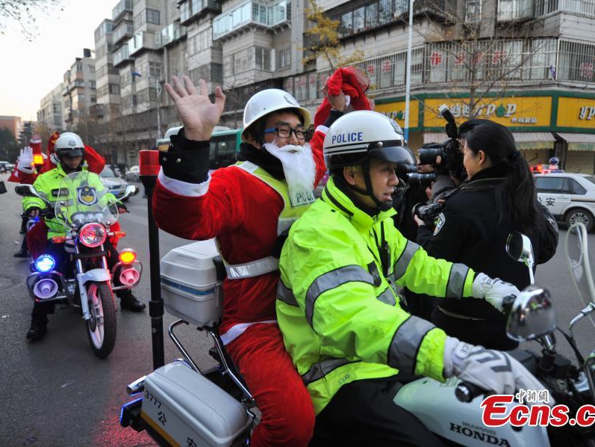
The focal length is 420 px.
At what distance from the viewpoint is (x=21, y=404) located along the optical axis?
327 cm

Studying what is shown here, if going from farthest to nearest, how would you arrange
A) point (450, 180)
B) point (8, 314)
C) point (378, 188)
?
point (8, 314), point (450, 180), point (378, 188)

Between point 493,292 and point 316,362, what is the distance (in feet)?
2.72

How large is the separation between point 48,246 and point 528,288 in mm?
4998

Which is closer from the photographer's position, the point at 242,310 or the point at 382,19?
the point at 242,310

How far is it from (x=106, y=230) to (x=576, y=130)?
23.9 meters

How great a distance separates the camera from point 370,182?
1.83 meters

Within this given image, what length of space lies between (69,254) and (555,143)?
23.5 m

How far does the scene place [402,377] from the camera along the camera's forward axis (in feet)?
6.06

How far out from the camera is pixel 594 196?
11.0 meters

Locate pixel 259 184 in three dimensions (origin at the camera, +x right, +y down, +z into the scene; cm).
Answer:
(-19, -20, 215)

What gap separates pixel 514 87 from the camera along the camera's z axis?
21.4 metres

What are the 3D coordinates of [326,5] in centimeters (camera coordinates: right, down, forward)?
(192, -1434, 2800)

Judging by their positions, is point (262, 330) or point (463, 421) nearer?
point (463, 421)

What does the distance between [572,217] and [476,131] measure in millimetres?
10752

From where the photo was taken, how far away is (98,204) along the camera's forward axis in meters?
4.74

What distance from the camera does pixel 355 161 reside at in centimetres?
184

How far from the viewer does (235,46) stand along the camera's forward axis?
35.8m

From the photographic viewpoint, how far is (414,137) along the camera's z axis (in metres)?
24.2

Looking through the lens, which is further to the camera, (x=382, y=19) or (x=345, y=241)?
(x=382, y=19)

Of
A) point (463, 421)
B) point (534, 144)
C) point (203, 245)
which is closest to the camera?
point (463, 421)

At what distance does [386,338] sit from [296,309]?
576mm

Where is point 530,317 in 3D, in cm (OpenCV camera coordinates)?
(60, 24, 110)
